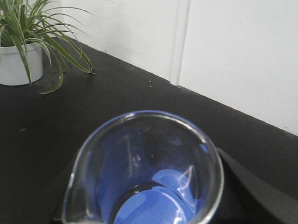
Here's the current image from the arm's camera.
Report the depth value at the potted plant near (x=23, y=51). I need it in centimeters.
56.3 centimeters
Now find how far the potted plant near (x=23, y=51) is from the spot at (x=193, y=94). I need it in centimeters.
50.2 centimeters
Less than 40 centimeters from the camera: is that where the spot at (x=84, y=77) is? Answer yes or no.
No
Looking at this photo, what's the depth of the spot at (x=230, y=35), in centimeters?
63.6 centimeters
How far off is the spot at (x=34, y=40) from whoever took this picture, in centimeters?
64.9 centimeters
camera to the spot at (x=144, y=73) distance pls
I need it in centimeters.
88.6 centimeters
